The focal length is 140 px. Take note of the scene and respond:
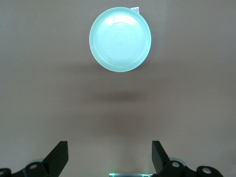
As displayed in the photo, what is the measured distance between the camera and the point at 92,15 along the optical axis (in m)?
0.41

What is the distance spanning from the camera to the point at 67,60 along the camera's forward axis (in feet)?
1.51

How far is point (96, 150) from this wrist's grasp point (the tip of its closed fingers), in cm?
46.4

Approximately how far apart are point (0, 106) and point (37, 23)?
33.8 centimetres

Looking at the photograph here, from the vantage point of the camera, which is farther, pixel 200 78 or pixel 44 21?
pixel 200 78

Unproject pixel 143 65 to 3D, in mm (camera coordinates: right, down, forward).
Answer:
(80, -80, 462)

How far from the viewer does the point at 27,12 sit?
41.3 centimetres

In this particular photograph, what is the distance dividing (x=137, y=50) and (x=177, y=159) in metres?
0.48

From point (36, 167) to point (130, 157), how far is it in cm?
55.2

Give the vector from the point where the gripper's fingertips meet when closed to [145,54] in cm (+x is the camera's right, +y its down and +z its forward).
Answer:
(9.1, -17.1, 27.5)

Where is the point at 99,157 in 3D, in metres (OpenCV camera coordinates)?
(-0.084, 0.279, 0.595)

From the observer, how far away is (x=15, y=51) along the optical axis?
17.77 inches

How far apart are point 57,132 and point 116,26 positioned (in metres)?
0.44

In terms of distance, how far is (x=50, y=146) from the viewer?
1.902 feet

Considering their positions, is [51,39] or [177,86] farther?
[177,86]

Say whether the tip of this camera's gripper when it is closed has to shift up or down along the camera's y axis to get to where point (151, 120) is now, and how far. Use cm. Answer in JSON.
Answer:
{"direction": "down", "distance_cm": 5.0}

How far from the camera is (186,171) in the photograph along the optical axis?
100mm

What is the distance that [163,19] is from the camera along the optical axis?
0.41m

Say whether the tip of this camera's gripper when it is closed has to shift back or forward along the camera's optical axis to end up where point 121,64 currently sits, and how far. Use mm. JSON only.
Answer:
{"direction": "forward", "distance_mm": 293}

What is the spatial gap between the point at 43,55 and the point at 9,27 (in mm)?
122

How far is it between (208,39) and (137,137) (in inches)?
16.45

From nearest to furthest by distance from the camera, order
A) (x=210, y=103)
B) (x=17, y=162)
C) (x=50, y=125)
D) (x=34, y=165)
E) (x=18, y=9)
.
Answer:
1. (x=34, y=165)
2. (x=18, y=9)
3. (x=210, y=103)
4. (x=50, y=125)
5. (x=17, y=162)

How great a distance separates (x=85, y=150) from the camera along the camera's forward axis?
58.3 centimetres

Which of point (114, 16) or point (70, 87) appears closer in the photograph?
point (114, 16)

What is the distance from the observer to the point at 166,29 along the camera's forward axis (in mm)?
424

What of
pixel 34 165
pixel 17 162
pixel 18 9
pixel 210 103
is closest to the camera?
pixel 34 165

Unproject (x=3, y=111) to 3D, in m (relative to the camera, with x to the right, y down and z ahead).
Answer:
(-0.432, 0.081, 0.527)
